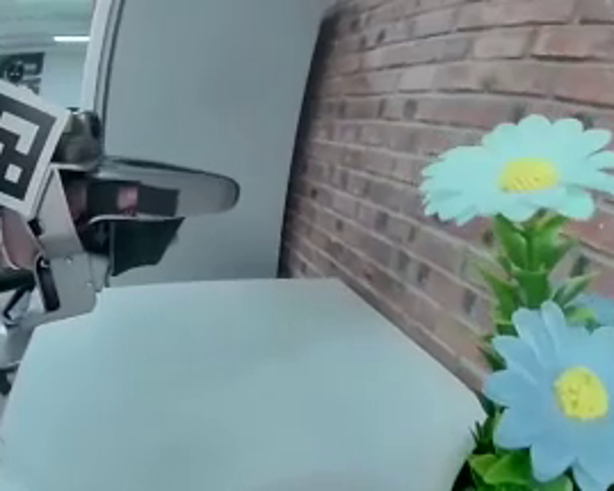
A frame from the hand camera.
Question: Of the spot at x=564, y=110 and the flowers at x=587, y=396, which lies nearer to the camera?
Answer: It looks like the flowers at x=587, y=396 is nearer.

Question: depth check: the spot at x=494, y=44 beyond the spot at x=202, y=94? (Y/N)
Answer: N.

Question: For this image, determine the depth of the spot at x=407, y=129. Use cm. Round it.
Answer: Maybe 67 centimetres.

